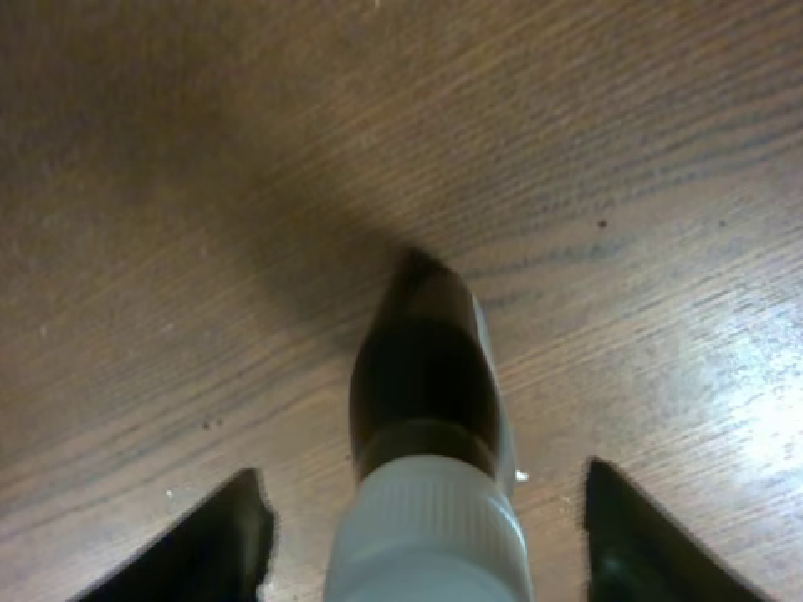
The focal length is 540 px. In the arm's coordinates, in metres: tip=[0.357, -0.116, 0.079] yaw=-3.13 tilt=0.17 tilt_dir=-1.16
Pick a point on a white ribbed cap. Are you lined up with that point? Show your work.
White ribbed cap: pixel (430, 540)
Going straight down, the gripper lands at: (420, 334)
Offset right in the picture: about 0.006 m
Offset up in the picture: about 0.011 m (measured parallel to the ground, though from here the point appears below the landing spot)
Picture right, in the arm's axes = (cos(yaw), sin(yaw)) = (cos(-3.13), sin(-3.13)) = (-1.000, -0.012)
Picture up, in the arm's axes = (-sin(yaw), cos(yaw)) = (0.012, -1.000)
Move = offset right * picture right + offset up * picture up = 0.006 * (-1.000, -0.012) + 0.011 * (0.012, -1.000) = (-0.006, -0.011) m
Target = tip + move = (0.357, -0.116) + (-0.006, -0.011) = (0.351, -0.127) m
Length of the move = sqrt((-0.006)^2 + (-0.011)^2) = 0.013 m
Lined up (within 0.02 m)? 0.013 < 0.02, so yes
